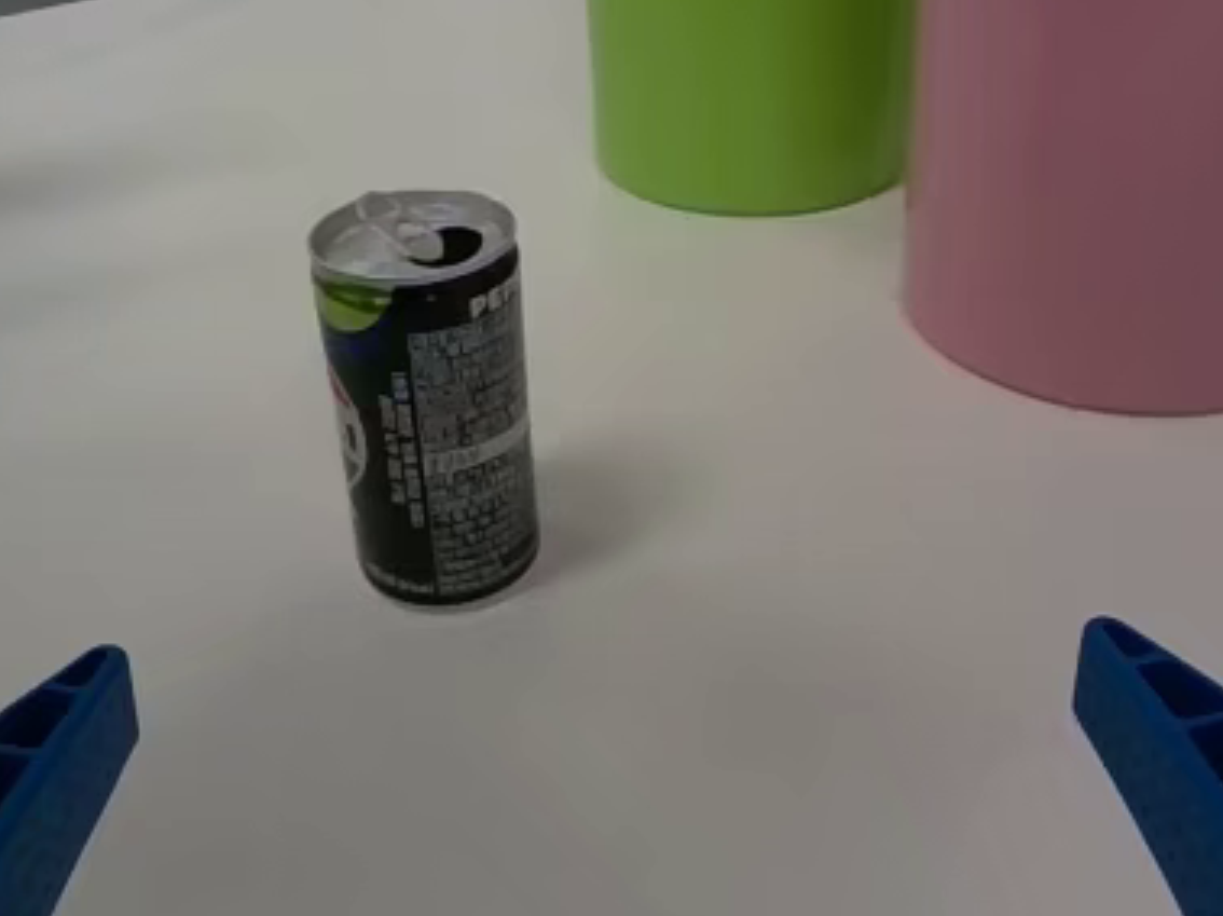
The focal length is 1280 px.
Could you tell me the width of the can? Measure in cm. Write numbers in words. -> five centimetres
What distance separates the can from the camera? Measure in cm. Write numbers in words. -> thirty centimetres
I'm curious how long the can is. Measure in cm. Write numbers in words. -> eleven centimetres
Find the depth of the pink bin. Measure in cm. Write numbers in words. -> thirty-six centimetres
